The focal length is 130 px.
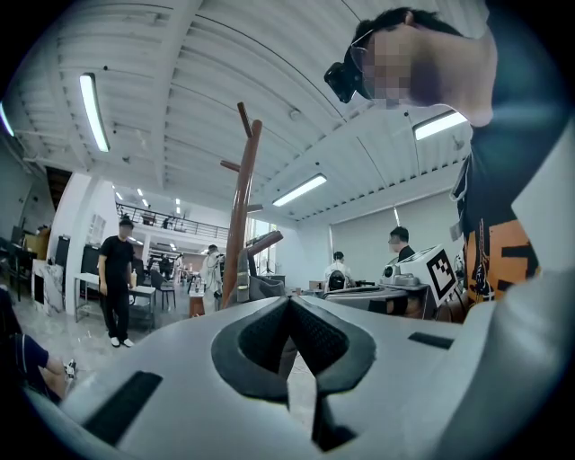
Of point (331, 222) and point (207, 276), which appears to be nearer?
point (207, 276)

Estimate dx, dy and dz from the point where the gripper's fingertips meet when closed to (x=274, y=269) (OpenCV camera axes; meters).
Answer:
(-0.494, 1.402, 4.713)

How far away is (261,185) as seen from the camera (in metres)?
2.600

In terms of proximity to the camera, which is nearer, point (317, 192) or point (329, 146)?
point (329, 146)

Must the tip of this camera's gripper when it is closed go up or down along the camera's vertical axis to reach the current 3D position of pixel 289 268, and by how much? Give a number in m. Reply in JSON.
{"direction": "down", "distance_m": 1.286}

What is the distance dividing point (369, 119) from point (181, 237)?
6898mm

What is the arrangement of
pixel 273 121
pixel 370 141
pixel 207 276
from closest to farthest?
pixel 273 121, pixel 370 141, pixel 207 276

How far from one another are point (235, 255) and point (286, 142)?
1879 millimetres

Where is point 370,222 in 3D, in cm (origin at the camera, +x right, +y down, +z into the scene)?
(198.7, -16.8, 295.8)

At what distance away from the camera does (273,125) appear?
4.599 feet

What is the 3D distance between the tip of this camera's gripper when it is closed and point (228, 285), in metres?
0.164

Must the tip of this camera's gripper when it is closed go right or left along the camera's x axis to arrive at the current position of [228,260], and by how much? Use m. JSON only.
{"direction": "left", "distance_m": 0.115}

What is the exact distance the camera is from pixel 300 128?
1.433m

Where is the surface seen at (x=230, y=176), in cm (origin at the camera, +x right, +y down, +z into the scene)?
(-106.8, -98.7, 232.4)

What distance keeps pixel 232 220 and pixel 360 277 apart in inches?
139.18

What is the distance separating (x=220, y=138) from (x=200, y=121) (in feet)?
1.143

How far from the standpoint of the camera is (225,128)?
4.547 feet

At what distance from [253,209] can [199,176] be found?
2.668m

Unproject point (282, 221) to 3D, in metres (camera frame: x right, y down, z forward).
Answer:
(-0.157, -0.238, 4.053)

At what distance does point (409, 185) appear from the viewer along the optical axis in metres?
2.191

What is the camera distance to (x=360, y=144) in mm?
1584

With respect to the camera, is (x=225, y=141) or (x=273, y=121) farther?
(x=225, y=141)

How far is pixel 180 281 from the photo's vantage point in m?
4.313

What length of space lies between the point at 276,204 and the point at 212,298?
1.951m

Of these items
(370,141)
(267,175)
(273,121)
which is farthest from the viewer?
(267,175)

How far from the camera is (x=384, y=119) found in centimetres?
115.0

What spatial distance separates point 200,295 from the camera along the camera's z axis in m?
1.969
